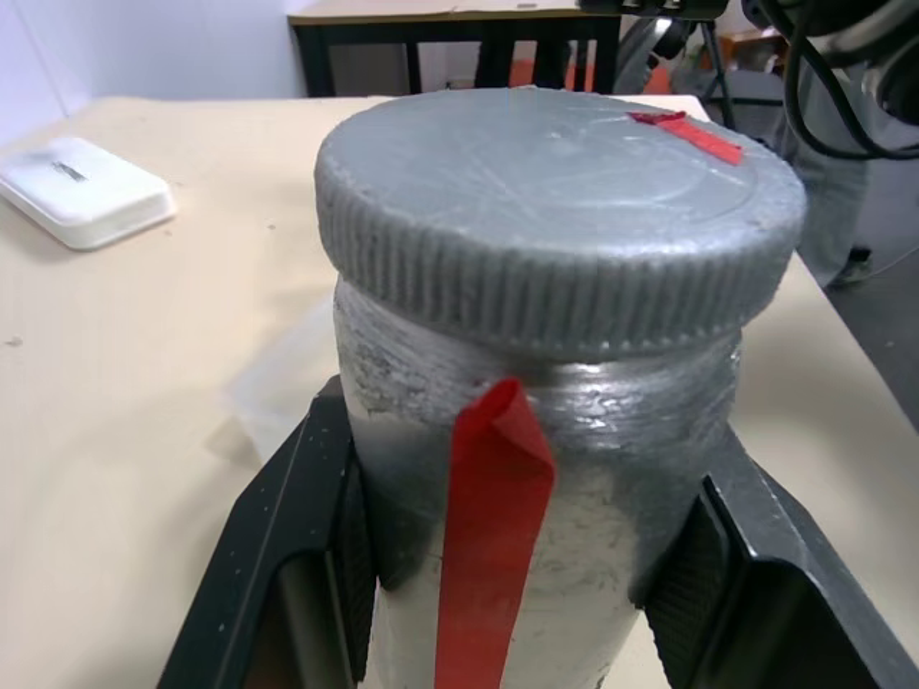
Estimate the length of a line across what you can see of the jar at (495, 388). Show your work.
Real size ~ 4.2 cm
Edges: (343, 388), (734, 388)
Size in pixels = 734 - 343 = 391 px
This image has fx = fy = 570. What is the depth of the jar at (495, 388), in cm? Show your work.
Distance from the camera = focal length * real size / size in pixels = 570 * 4.2 / 391 = 6.1 cm
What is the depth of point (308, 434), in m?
0.070
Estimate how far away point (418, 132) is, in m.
0.064
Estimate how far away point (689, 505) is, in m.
0.064
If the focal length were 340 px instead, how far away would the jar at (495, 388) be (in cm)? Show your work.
Distance from the camera = focal length * real size / size in pixels = 340 * 4.2 / 391 = 3.7 cm
